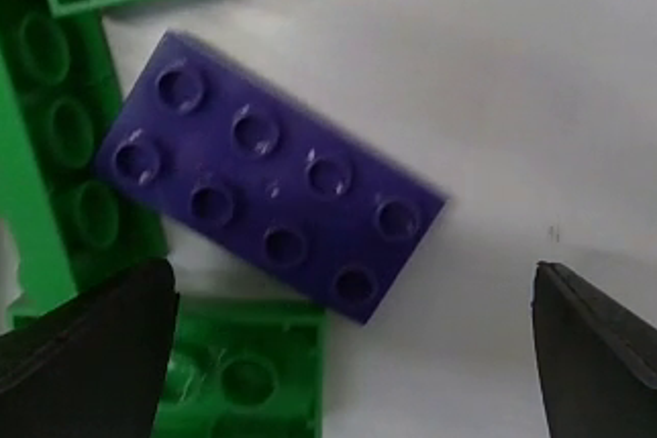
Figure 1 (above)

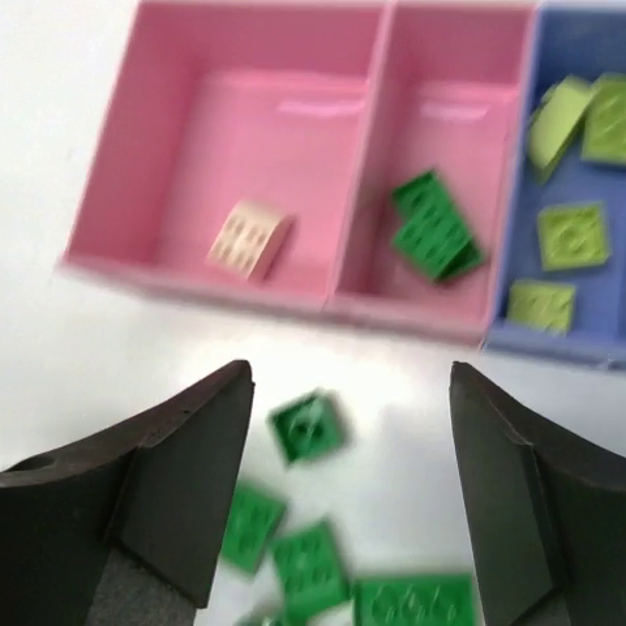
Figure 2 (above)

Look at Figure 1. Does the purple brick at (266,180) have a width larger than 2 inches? No
